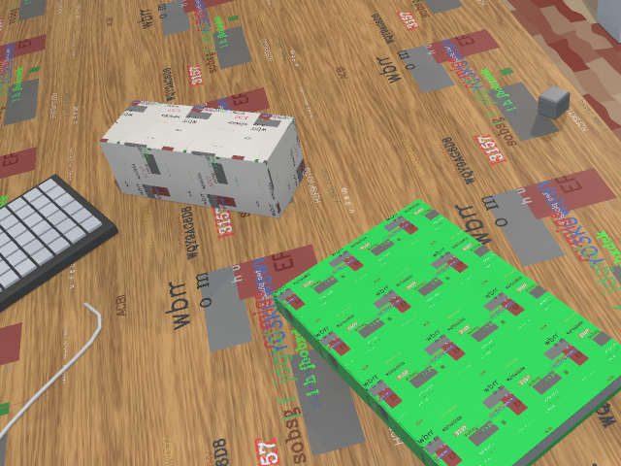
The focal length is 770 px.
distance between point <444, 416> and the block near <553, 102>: 39 centimeters.
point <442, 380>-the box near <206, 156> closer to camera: Point <442, 380>.
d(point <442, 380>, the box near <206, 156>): 32 centimeters.
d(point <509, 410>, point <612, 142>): 34 centimeters.
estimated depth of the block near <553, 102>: 79 centimeters.
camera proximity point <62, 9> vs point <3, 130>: Point <3, 130>.
